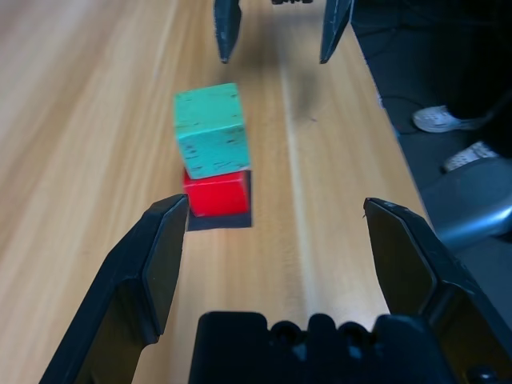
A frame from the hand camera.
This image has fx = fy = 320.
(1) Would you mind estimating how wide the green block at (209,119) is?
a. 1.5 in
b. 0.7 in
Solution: a
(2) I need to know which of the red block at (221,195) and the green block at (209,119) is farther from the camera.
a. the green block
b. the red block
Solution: b
